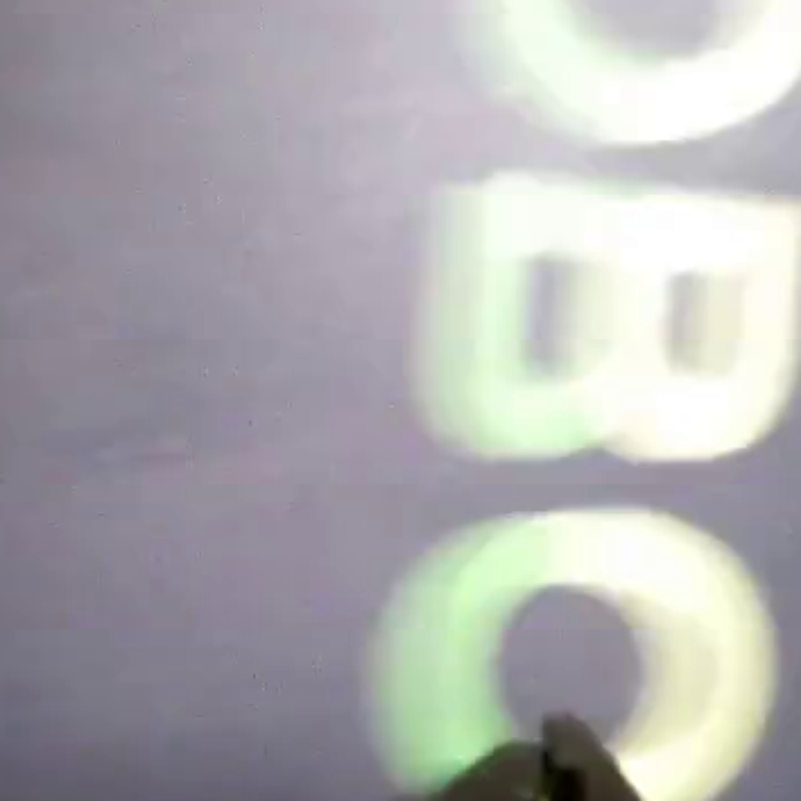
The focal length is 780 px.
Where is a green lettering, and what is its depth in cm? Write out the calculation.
Pixel: (623, 356)
Opposite edges: (600, 449), (625, 186)
Size in pixels = √((625 - 600)² + (449 - 186)²) = 264 px
Actual size ≈ 3.9 cm
Depth = focal length × actual size / size in pixels = 780 × 3.9 / 264 = 11.5 cm
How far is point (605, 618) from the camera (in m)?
0.114
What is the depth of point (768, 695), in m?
0.118
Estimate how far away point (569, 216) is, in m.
0.114
